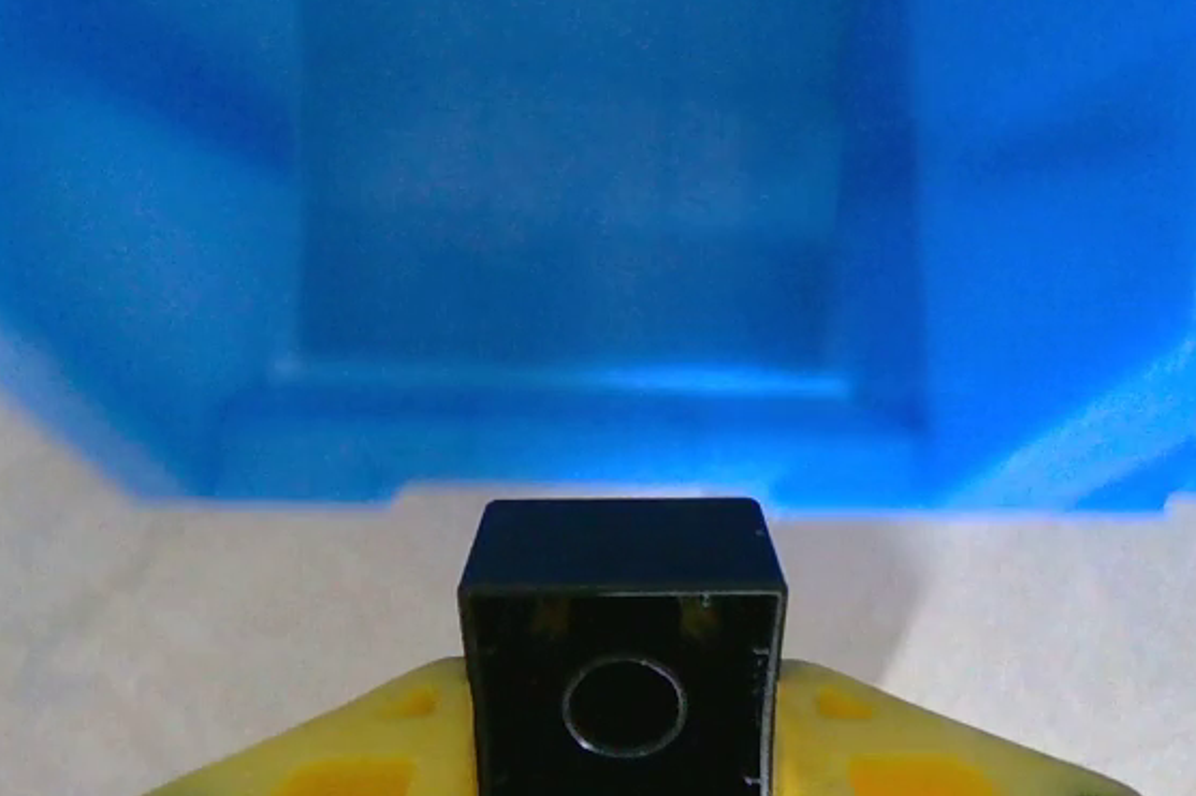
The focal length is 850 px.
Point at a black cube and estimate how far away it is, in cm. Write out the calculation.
Location: (621, 704)
Edge pixels: (467, 669), (778, 669)
Size in pixels = 778 - 467 = 311 px
True size ~ 3.0 cm
Distance = focal length * true size / size in pixels = 850 * 3.0 / 311 = 8.2 cm
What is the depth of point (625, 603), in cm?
8.2
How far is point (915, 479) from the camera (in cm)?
16.6
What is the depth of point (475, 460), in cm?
15.1
